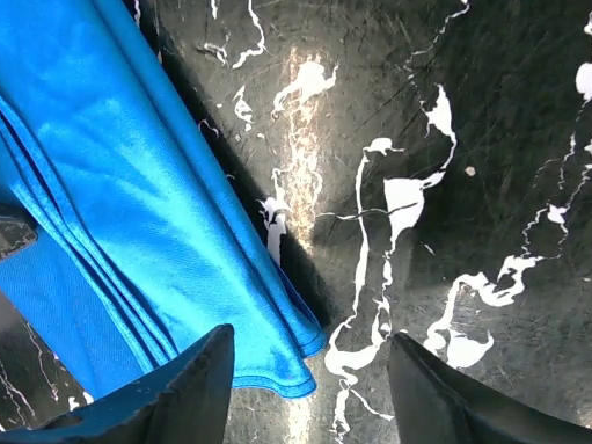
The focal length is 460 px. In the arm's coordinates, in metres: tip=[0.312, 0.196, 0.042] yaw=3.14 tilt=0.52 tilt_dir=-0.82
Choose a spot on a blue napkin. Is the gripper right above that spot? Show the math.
Blue napkin: at (64, 119)
Where the gripper would land: (338, 293)
Offset right in the image ≈ -0.109 m
Offset up in the image ≈ 0.061 m
Image right, in the arm's axes = (cos(yaw), sin(yaw)) = (cos(3.14), sin(3.14)) = (-1.000, 0.002)
Image up, in the arm's axes = (-sin(yaw), cos(yaw)) = (-0.002, -1.000)
Move = offset right × image right + offset up × image up = -0.109 × (-1.000, 0.002) + 0.061 × (-0.002, -1.000) = (0.109, -0.061) m
Target = tip + move = (0.312, 0.196) + (0.109, -0.061) = (0.421, 0.135) m
Length of the move = √(0.109² + (-0.061)²) = 0.125 m
Lined up (within 0.02 m)? 0.125 ≥ 0.02, so no
